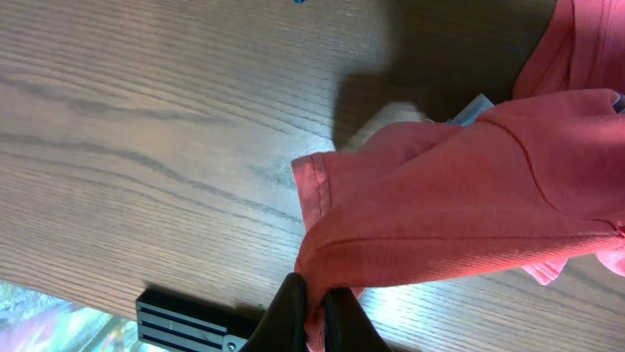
**Question:** Need the closer of the spot at pixel x=112, y=154 and the spot at pixel x=22, y=226 to the camera.
**Answer:** spot at pixel x=112, y=154

**Question:** what is distance of the spot at pixel x=130, y=52 to the camera
I need it in centimetres. Just the number.
**Answer:** 26.8

**Question:** For this image, determine the depth of the spot at pixel x=185, y=310. I need it in centimetres. Just the number.
**Answer:** 34.5

**Question:** Please report the distance between the lens and the spot at pixel x=462, y=316. I need it in centimetres. Just the number.
**Answer:** 29.2

**Question:** Next: depth of the spot at pixel x=25, y=207 minus depth of the spot at pixel x=112, y=92. I need it in centimetres. Just the number.
**Answer:** 7.3

